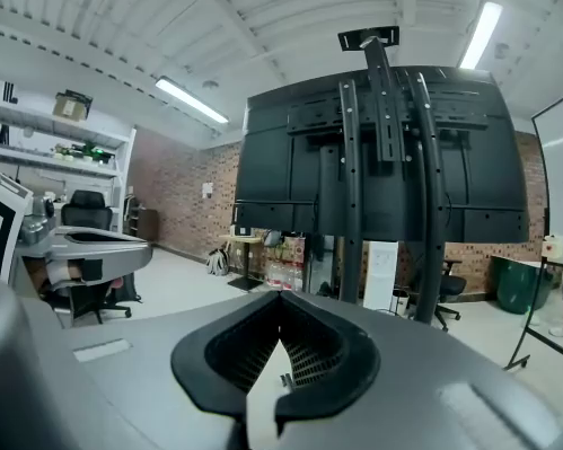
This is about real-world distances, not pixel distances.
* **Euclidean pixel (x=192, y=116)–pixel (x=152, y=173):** 293.5 centimetres
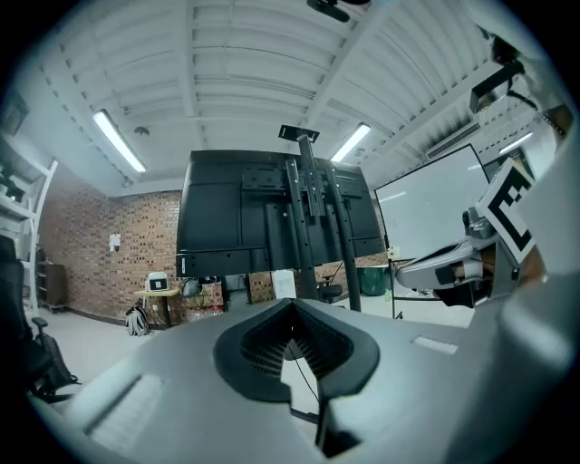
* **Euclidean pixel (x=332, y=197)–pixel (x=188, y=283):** 200.0 centimetres
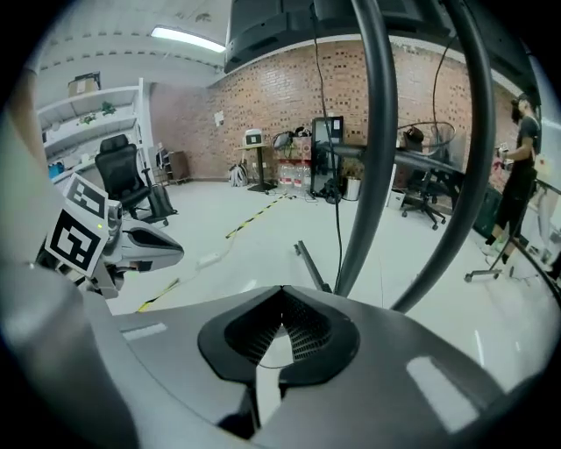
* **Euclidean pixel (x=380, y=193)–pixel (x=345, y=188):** 170.1 centimetres
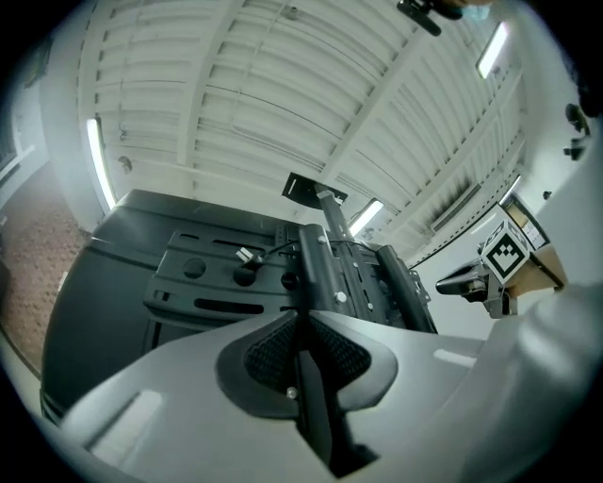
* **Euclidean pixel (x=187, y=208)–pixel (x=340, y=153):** 145.9 centimetres
